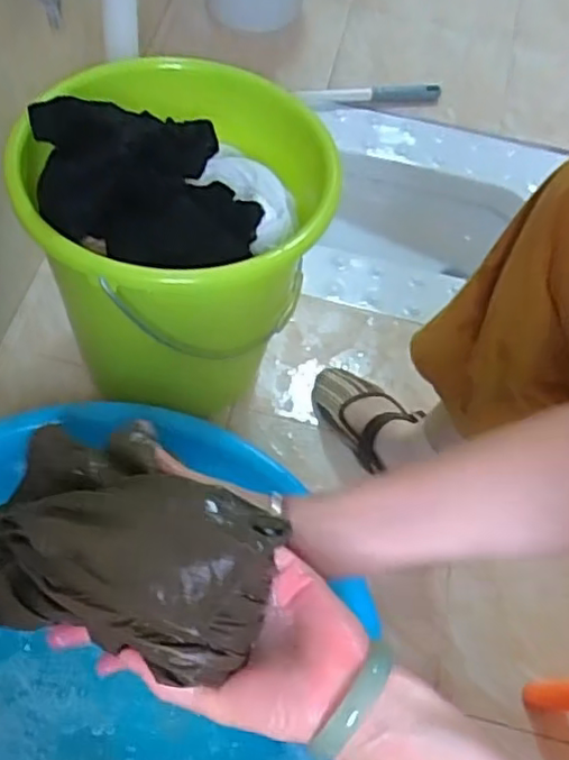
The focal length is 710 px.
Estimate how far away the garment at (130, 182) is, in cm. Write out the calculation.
Edges: (38, 176), (261, 217)
Actual size: about 21.5 cm
Size in the image = sqrt((261 - 38)^2 + (217 - 176)^2) = 227 px
Distance from the camera = focal length * actual size / size in the image = 710 * 21.5 / 227 = 67.2 cm
